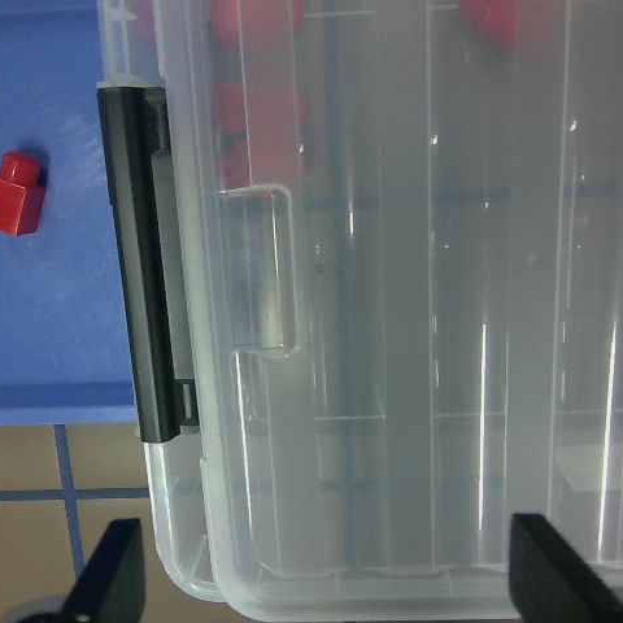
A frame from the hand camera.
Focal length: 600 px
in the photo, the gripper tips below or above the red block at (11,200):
below
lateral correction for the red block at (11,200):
left
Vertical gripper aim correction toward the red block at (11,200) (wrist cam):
up
